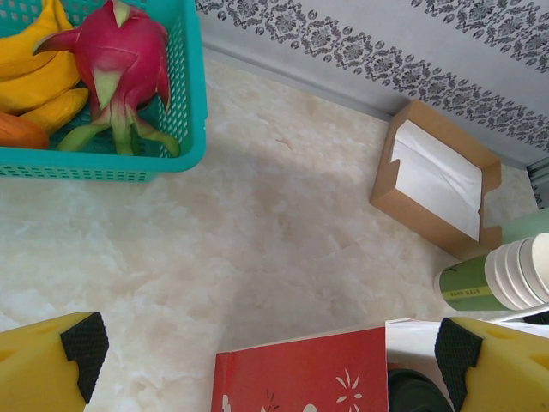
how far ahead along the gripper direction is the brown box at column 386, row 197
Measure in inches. 15.3
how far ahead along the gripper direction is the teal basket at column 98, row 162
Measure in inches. 7.7
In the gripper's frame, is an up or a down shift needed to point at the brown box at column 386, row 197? down
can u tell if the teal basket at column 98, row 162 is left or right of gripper left
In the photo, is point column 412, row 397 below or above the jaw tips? below
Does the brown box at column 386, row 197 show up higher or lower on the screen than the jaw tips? higher
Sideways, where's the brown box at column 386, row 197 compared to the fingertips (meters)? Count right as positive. +0.170
